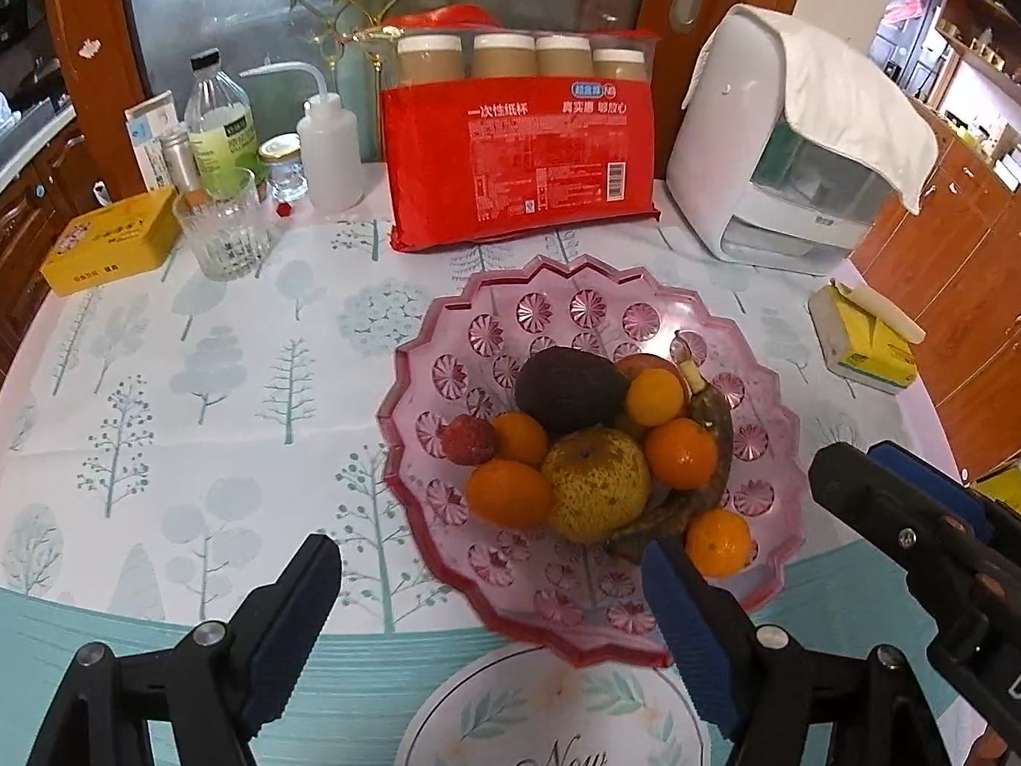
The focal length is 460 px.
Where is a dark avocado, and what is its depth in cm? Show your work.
Pixel: (569, 388)
Endpoints: (514, 383), (622, 406)
Span in pixels = sqrt((622 - 514)^2 + (406 - 383)^2) = 110 px
Real span: about 6.9 cm
Depth = focal length * real span / span in pixels = 460 * 6.9 / 110 = 28.9 cm
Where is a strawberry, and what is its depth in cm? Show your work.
Pixel: (468, 439)
Endpoints: (441, 447), (496, 433)
Span in pixels = sqrt((496 - 441)^2 + (447 - 433)^2) = 57 px
Real span: about 3.2 cm
Depth = focal length * real span / span in pixels = 460 * 3.2 / 57 = 25.8 cm
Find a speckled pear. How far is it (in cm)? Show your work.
Pixel: (595, 481)
Endpoints: (590, 429), (604, 538)
Span in pixels = sqrt((604 - 590)^2 + (538 - 429)^2) = 110 px
Real span: about 6.4 cm
Depth = focal length * real span / span in pixels = 460 * 6.4 / 110 = 26.8 cm
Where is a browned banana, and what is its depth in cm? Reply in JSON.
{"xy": [723, 417], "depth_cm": 27.2}
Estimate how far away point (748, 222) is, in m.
0.39
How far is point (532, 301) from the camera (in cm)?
32.2
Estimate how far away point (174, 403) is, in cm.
31.1
